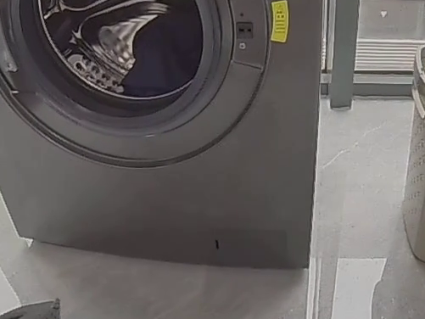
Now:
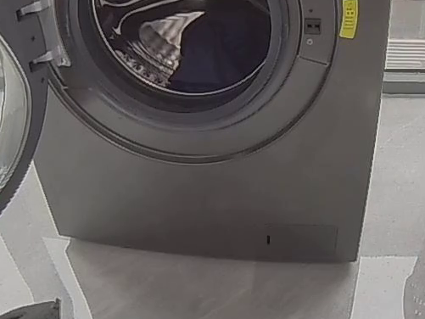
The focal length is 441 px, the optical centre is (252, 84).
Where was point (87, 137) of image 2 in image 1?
[36, 140]
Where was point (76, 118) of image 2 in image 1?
[25, 121]
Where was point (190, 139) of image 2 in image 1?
[133, 143]
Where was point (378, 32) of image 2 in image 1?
[311, 35]
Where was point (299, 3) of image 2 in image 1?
[230, 7]
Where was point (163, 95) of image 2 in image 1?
[108, 99]
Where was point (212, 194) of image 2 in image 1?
[159, 198]
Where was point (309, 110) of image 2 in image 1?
[246, 115]
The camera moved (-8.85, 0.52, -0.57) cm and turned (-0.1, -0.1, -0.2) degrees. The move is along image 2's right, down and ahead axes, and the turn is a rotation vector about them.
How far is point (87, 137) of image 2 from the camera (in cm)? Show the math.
Match in image 1: (36, 140)
Lens distortion: too large to triangulate
Estimated depth: about 70.3 cm
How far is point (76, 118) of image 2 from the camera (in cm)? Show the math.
Match in image 1: (25, 121)
Lens distortion: too large to triangulate
Estimated depth: about 69.1 cm
